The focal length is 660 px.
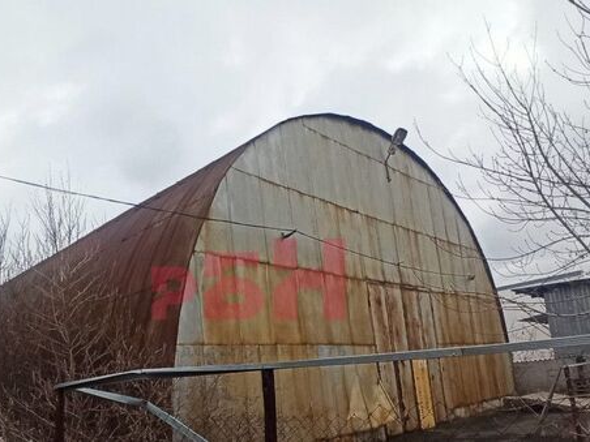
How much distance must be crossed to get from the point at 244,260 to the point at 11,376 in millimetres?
3926

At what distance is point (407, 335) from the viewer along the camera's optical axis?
575 inches

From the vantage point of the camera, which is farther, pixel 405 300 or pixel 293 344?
pixel 405 300

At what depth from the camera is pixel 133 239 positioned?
11.6 m

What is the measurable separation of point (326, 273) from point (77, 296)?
494 cm

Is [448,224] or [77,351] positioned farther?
[448,224]

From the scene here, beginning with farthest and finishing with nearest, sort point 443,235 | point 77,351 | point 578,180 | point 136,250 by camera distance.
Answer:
point 443,235
point 136,250
point 77,351
point 578,180

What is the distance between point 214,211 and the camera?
10.0 meters

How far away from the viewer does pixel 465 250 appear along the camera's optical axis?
18.1 meters

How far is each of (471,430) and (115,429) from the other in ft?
28.3

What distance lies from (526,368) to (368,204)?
348 inches

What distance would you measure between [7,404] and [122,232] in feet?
13.6

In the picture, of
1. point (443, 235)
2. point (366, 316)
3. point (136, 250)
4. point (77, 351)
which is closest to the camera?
point (77, 351)

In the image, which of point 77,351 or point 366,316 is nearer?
point 77,351

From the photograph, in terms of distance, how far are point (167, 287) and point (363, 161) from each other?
690 cm

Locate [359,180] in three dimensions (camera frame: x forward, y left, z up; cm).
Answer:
(1455, -141, 89)

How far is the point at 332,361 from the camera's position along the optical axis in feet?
8.95

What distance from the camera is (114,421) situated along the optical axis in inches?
322

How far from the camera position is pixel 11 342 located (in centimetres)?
984

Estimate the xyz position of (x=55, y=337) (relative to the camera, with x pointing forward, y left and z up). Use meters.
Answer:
(8.98, 3.34, -1.62)

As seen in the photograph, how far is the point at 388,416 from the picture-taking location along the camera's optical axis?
12912 millimetres

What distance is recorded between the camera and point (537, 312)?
4.36 m

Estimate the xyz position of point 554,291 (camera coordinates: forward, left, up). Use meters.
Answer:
(5.73, -2.20, -0.60)
